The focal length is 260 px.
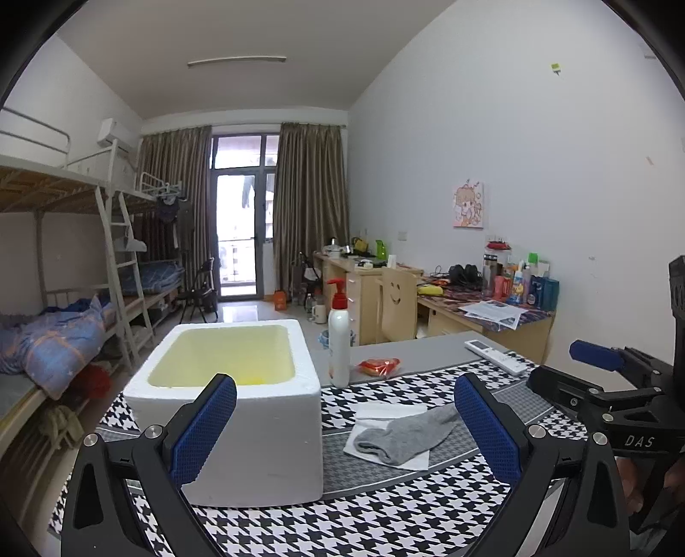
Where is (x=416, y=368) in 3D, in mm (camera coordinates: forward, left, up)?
(543, -156, -152)

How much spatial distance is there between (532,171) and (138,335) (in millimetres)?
2945

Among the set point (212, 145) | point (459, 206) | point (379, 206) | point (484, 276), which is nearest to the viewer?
point (484, 276)

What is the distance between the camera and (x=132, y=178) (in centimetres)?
274.1

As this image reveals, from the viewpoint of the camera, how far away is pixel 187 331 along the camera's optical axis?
29.4 centimetres

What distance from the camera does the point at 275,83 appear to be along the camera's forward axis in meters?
2.575

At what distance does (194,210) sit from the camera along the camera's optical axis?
320.0cm

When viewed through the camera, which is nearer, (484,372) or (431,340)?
(484,372)

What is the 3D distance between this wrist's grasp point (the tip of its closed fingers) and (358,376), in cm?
40.3

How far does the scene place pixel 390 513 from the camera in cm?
21.2

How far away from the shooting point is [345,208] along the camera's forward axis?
152.91 inches

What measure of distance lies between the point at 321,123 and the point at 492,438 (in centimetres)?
444.7

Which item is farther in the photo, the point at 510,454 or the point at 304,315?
the point at 304,315

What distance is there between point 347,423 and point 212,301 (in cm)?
327.0

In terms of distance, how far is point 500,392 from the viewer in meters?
0.426

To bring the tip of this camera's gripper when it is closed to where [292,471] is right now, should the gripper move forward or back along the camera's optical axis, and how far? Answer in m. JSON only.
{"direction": "forward", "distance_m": 0.074}

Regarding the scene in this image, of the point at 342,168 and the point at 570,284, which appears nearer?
the point at 570,284

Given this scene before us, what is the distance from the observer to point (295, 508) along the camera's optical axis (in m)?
0.217

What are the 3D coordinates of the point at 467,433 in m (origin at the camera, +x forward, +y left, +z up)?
(0.331, -0.187, -0.205)

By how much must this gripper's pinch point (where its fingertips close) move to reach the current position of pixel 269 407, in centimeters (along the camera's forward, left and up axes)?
(5.1, 5.6, -4.8)

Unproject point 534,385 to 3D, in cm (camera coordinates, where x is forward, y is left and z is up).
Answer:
(12.8, -12.0, -5.5)

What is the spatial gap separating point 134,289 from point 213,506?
112.23 inches

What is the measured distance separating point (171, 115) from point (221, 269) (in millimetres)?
2772

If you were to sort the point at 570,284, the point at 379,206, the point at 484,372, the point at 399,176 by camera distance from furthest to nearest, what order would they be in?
the point at 379,206 > the point at 399,176 > the point at 570,284 > the point at 484,372

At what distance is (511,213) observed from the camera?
1202 mm

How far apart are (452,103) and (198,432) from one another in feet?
7.215

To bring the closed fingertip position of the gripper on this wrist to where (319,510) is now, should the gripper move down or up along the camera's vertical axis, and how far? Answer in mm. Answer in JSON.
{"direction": "down", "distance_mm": 196}
